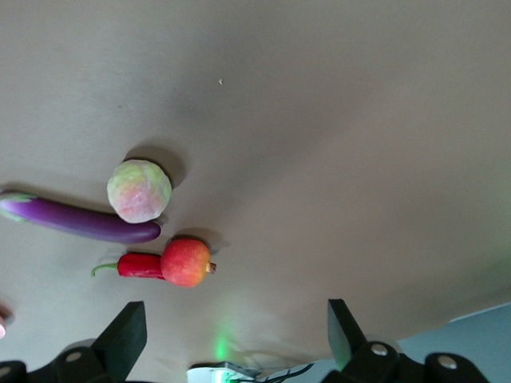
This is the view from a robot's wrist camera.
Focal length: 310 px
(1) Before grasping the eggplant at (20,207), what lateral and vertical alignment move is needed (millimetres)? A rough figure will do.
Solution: left by 315, up by 10
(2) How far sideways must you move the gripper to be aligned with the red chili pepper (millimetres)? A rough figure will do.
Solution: left by 195
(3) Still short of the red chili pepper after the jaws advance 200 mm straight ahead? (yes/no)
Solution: yes
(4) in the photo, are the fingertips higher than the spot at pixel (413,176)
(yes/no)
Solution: no
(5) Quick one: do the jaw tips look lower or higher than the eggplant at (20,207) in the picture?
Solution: lower
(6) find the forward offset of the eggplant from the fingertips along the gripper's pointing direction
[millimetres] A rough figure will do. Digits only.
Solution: 266
